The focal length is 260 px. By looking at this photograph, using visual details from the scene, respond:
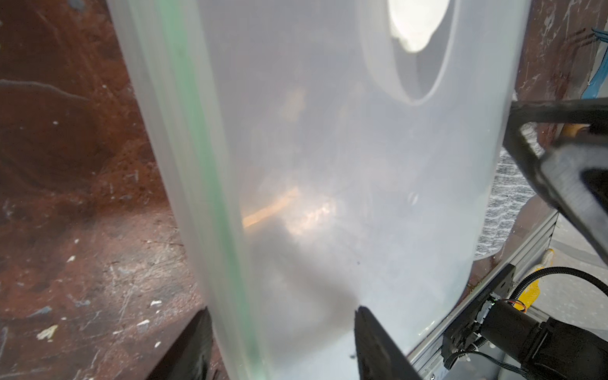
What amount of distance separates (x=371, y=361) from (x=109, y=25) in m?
0.14

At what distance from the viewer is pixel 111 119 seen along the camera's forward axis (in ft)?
0.32

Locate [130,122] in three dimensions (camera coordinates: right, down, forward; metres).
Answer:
(-0.073, -0.026, 0.101)

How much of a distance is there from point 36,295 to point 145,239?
4.4 cm

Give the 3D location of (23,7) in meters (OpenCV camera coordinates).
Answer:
(-0.091, -0.056, 0.074)

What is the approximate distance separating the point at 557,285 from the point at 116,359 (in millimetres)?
852

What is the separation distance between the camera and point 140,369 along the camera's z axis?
13.9cm

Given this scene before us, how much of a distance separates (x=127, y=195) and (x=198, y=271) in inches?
2.15

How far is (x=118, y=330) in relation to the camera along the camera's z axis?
125 mm

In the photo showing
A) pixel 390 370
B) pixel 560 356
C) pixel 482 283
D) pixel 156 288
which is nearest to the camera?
pixel 390 370

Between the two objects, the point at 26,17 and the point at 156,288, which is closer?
the point at 26,17

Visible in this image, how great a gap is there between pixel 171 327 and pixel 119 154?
94 mm

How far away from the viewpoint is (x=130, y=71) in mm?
95

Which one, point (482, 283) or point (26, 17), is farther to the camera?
point (482, 283)

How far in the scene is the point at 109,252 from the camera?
0.11m

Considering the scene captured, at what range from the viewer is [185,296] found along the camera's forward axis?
141 millimetres

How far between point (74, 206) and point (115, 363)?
0.08 meters

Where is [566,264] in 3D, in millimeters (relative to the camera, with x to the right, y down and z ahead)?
(576, 152, 632)

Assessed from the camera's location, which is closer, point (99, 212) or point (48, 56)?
point (48, 56)

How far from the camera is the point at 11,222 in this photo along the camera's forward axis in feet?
0.29

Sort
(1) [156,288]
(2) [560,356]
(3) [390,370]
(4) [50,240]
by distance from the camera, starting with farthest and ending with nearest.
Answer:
(2) [560,356], (1) [156,288], (4) [50,240], (3) [390,370]

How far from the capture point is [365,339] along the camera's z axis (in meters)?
0.09

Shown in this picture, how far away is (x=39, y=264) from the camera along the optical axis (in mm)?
98
